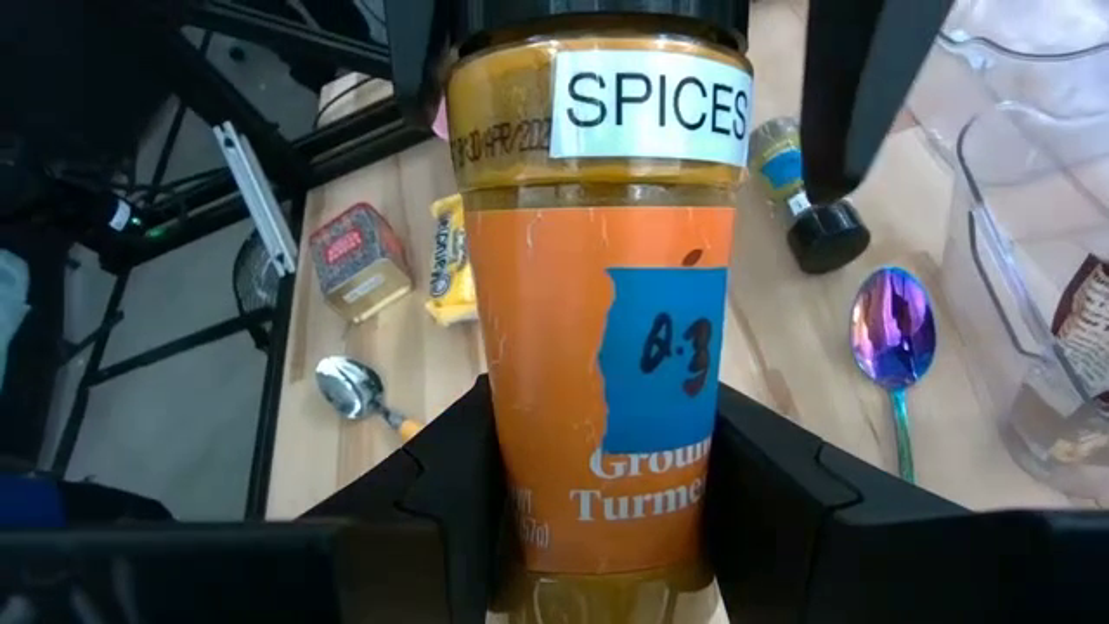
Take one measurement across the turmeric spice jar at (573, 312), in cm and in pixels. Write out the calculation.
Physical span ≈ 3.4 cm
Edge pixels: (479, 312), (723, 312)
Span in pixels = 723 - 479 = 244 px
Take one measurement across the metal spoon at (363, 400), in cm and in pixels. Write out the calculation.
Physical span ≈ 3.7 cm
Edge pixels: (345, 417), (382, 384)
Span in pixels = √((382 - 345)² + (417 - 384)²) = 50 px
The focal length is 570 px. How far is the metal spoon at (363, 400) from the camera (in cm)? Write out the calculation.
Distance from the camera = focal length · physical span / span in pixels = 570 · 3.7 / 50 = 42.2 cm
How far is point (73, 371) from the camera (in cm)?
206.7
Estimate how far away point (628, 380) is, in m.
0.073
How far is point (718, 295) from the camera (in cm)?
7.8
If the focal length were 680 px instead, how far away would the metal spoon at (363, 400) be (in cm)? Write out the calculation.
Distance from the camera = focal length · physical span / span in pixels = 680 · 3.7 / 50 = 50.3 cm
